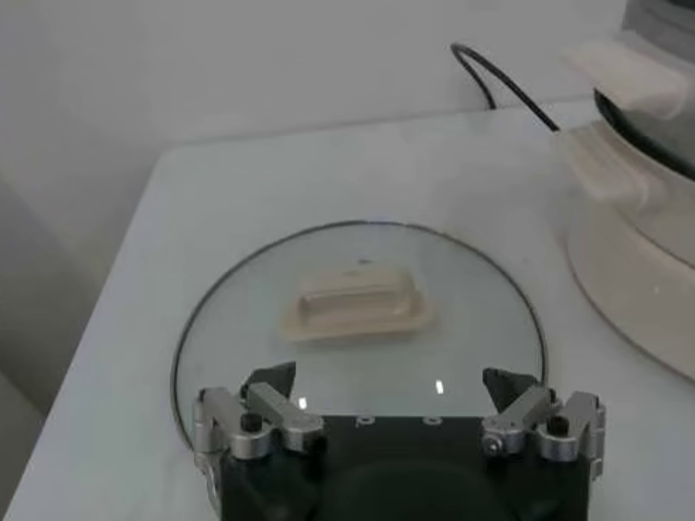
Would the surface at 472,54 be farther from the viewpoint than the surface at 474,312? (yes/no)
yes
Which is farther from the spot the photo was taken from, the surface at 585,164 or the surface at 449,34?
the surface at 449,34
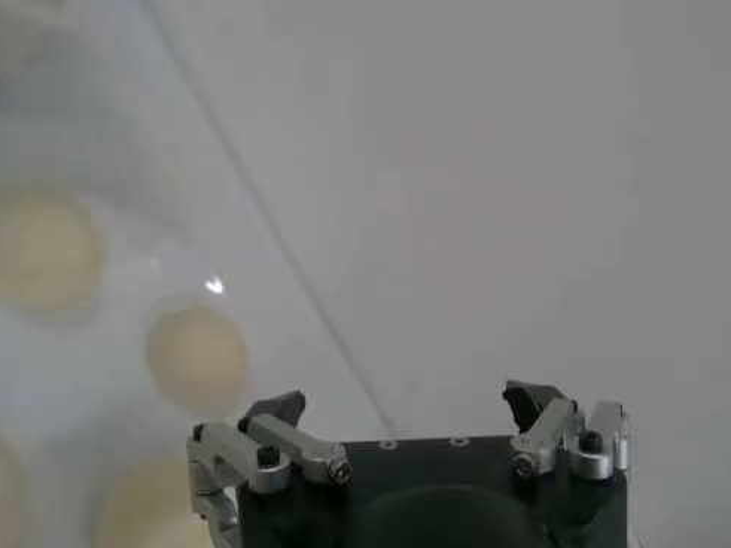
Would the surface at 495,432 be farther from the viewpoint than the surface at 631,48? (yes/no)
yes
Which is farther from the spot the photo was taken from, the surface at 606,191 or the surface at 356,285?
the surface at 356,285
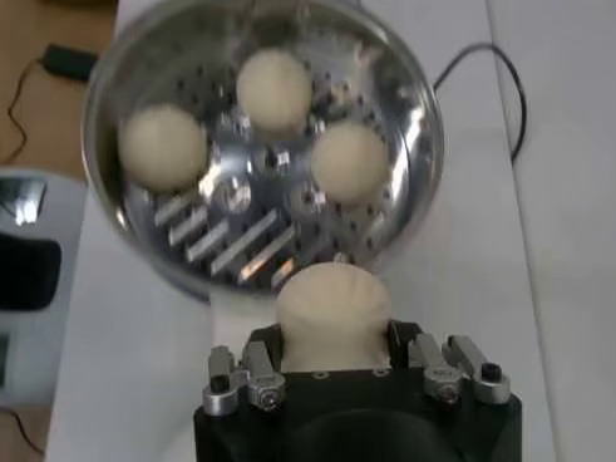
Would the surface at 423,150 be farther from the viewpoint than the surface at 15,343? (yes/no)
no
Which is farther from the spot the photo was taken from, the surface at 158,227 or the surface at 8,362?
the surface at 8,362
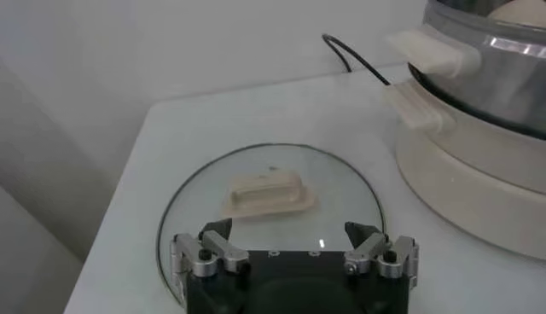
Would the surface at 528,78 be farther from the viewpoint than the surface at 195,279? (yes/no)
yes
Which is farther from the spot the photo was taken from, the surface at 20,51 or the surface at 195,288?
the surface at 20,51
